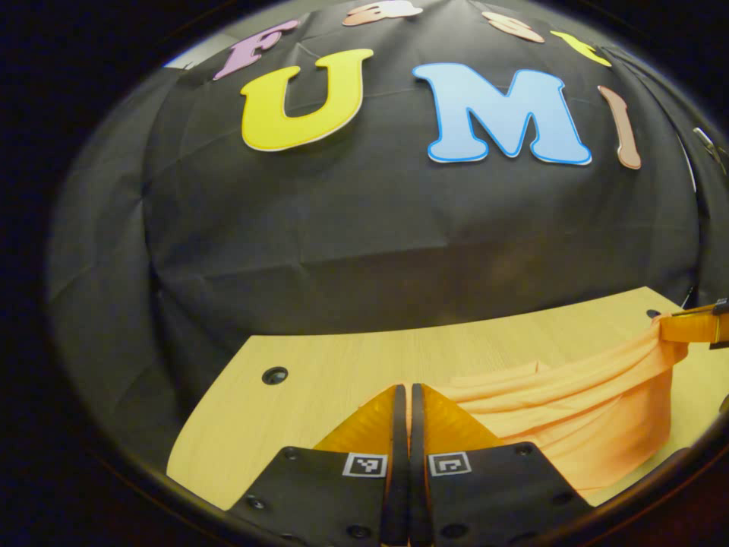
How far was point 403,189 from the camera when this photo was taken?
43.2 centimetres

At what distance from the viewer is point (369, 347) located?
45.0 centimetres

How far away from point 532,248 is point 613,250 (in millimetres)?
283

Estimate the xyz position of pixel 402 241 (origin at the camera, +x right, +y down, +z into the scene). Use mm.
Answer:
(70, -69, 449)

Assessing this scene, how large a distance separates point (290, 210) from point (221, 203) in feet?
0.69

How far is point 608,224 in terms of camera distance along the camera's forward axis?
34.6 cm

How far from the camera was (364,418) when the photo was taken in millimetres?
96

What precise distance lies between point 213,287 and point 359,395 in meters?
0.51

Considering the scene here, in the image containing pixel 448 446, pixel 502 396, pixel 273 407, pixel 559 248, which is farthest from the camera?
pixel 559 248

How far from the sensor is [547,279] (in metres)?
0.42

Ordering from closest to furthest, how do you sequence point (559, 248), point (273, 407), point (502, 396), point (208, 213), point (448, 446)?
point (448, 446)
point (502, 396)
point (273, 407)
point (559, 248)
point (208, 213)

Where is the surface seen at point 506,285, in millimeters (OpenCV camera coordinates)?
(293, 27, 440)

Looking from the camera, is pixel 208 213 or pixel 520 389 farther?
pixel 208 213

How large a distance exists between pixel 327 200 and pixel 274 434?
1.550 feet

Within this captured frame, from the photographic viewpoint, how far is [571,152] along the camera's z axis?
0.30 metres

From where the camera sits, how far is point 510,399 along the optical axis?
0.23 meters

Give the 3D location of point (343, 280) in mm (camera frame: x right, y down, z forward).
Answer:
(-43, 17, 496)

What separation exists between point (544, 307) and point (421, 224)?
366 mm

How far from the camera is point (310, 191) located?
0.46 meters

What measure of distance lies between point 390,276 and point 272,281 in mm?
272

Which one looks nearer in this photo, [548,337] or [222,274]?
[548,337]

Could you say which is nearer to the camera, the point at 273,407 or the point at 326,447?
the point at 326,447

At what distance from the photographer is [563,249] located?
39.2 cm
